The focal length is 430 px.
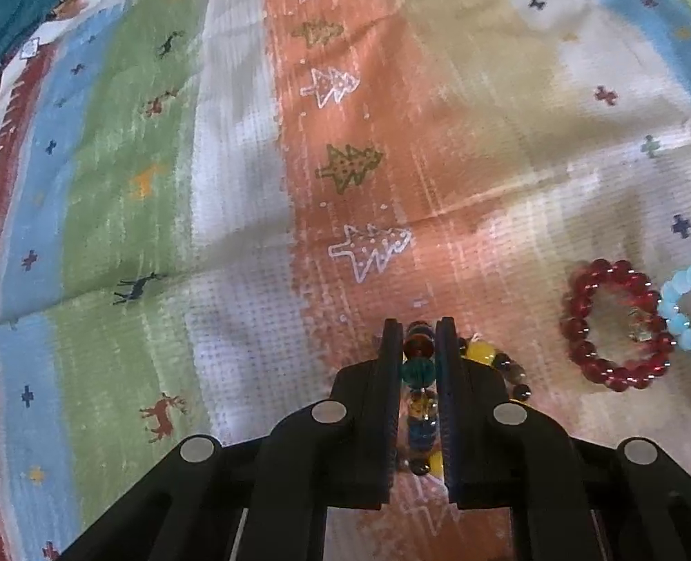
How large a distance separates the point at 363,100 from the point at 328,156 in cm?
5.0

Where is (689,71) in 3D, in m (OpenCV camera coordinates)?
(0.282, -0.170, 0.233)

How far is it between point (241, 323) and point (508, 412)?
170mm

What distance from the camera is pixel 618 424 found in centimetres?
17.9

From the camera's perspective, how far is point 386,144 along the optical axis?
256 millimetres

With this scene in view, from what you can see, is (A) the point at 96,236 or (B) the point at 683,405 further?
(A) the point at 96,236

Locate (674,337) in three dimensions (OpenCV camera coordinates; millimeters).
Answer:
(179, 38, 182)

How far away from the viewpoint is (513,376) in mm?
198

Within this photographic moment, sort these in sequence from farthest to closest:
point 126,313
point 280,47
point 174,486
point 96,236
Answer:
1. point 280,47
2. point 96,236
3. point 126,313
4. point 174,486

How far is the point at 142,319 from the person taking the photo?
229mm

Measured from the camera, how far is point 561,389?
0.632 ft

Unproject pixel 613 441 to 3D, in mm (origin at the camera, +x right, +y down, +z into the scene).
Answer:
(133, 89, 177)

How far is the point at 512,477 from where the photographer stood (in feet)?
0.213

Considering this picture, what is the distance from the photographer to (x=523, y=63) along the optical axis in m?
0.258

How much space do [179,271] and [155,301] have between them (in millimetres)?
24

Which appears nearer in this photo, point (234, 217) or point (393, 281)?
point (393, 281)

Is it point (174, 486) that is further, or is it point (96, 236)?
point (96, 236)

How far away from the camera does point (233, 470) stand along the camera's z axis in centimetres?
7.2

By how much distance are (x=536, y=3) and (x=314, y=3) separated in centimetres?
19.7

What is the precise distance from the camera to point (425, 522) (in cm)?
17.9

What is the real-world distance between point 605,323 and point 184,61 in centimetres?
37.5

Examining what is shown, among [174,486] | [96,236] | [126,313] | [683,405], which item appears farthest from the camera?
[96,236]
